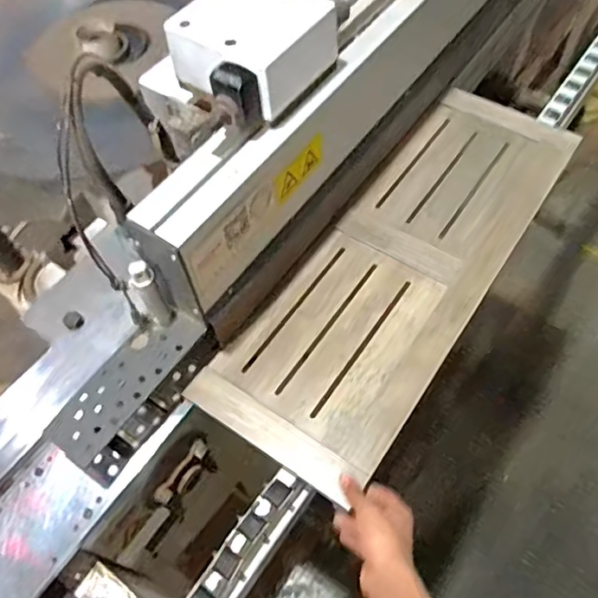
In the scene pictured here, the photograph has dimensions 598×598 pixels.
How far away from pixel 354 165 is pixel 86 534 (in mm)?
651

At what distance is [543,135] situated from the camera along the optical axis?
100.3cm

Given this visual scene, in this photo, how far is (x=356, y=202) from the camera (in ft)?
3.099

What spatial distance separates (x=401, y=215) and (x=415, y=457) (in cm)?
99.5

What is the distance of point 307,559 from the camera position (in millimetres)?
1504

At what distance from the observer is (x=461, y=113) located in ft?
3.474

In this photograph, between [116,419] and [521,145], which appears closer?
[116,419]

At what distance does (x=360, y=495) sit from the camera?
27.22 inches

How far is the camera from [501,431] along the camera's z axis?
159.0 centimetres

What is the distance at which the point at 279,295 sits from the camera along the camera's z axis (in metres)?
0.853

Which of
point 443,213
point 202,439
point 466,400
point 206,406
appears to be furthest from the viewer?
point 466,400

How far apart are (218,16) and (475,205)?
497 millimetres

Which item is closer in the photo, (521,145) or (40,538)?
(40,538)

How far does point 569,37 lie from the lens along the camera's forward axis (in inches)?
78.40

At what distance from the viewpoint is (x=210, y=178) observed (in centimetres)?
67.2

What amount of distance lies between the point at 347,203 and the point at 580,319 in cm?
126.8

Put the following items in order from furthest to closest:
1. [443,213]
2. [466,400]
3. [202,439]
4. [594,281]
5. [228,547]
[594,281], [466,400], [443,213], [202,439], [228,547]

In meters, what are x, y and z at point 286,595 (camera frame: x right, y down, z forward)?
(-0.033, 0.762, 1.469)

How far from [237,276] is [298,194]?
0.482 feet

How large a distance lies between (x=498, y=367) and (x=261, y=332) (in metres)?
1.122

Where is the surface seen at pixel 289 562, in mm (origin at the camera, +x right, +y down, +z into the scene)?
(-25, 693, 1501)

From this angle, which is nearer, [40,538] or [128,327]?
[40,538]

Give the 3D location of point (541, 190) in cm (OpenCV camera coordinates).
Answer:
(40.2, -17.9, 94.1)
